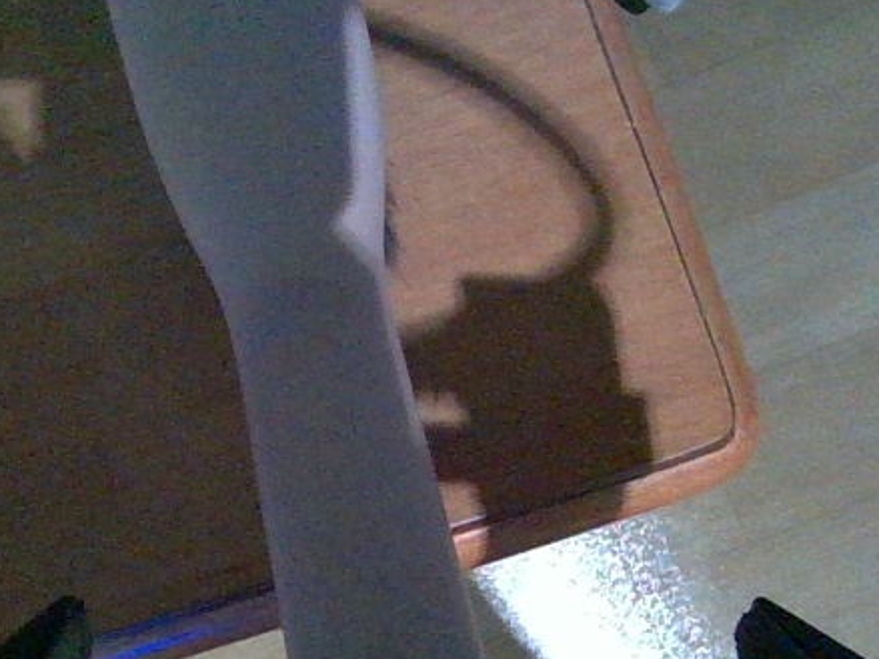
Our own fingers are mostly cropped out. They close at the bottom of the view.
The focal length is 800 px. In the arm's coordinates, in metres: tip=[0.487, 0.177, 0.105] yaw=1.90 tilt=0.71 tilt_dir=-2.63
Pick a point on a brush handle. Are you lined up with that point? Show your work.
Brush handle: at (345, 521)
Going straight down, the gripper lands at: (405, 629)
Error right in the image ≈ -0.008 m
Error up in the image ≈ 0.013 m
Image right, in the arm's axes = (cos(yaw), sin(yaw)) = (cos(1.90), sin(1.90)) = (-0.323, 0.946)
Image up, in the arm's axes = (-sin(yaw), cos(yaw)) = (-0.946, -0.323)
Move = error right × image right + error up × image up = -0.008 × (-0.323, 0.946) + 0.013 × (-0.946, -0.323) = (-0.010, -0.012) m
New position = tip + move = (0.487, 0.177) + (-0.010, -0.012) = (0.477, 0.165) m
Distance to move = √((-0.010)² + (-0.012)²) = 0.016 m
Lined up (within 0.02 m)? 0.016 < 0.02, so yes
